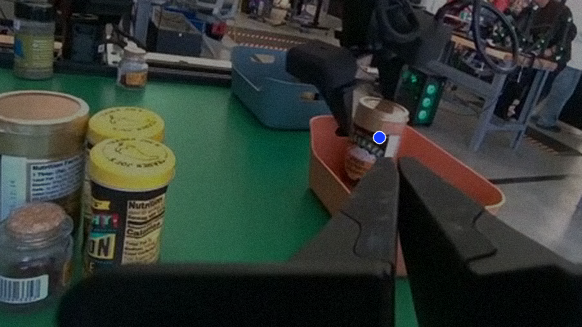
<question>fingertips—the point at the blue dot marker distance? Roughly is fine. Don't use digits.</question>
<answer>Thirty-five centimetres</answer>
